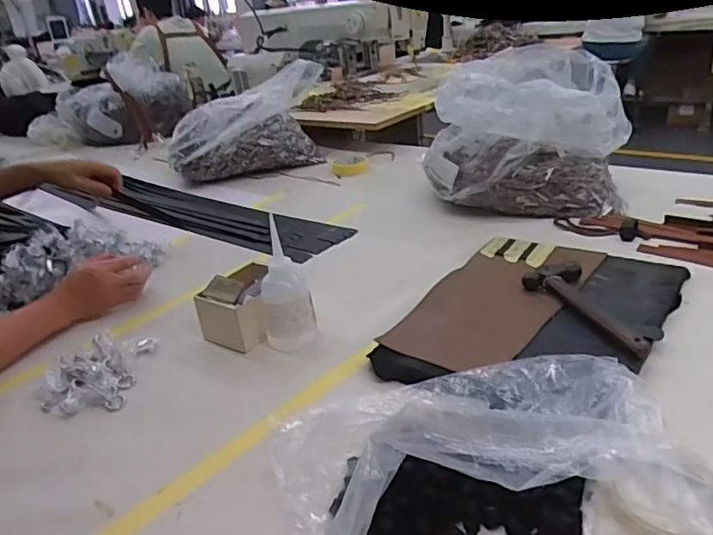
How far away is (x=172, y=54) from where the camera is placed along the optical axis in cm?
262.9

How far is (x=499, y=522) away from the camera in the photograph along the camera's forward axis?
0.434 m

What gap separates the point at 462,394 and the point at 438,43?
2.353m

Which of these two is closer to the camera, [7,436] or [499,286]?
[7,436]

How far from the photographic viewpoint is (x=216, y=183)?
4.361 ft

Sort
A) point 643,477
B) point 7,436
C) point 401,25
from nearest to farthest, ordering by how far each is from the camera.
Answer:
point 643,477 → point 7,436 → point 401,25

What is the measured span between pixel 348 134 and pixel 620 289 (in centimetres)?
98.0

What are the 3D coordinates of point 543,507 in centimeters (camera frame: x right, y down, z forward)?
(14.6, 18.7, 43.0)

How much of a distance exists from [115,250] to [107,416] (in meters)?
0.361

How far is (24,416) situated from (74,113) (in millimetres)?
1409

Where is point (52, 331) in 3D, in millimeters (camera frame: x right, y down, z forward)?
(-436, 92, 792)

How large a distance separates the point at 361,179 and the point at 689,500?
99.1cm

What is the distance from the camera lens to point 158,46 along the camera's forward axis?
2.638 meters

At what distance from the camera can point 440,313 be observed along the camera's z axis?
2.302 ft

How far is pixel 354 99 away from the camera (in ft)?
5.364

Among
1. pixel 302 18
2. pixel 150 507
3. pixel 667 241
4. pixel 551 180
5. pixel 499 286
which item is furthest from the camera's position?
pixel 302 18

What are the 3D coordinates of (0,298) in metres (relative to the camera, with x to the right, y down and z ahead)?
(-0.524, 0.046, 0.812)

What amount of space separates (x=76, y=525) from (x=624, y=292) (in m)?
0.659

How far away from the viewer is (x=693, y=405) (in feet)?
1.688

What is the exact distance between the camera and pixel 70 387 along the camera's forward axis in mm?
636

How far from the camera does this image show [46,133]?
68.11 inches

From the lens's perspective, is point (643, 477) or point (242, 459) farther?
point (242, 459)

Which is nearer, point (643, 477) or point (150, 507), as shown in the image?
point (643, 477)
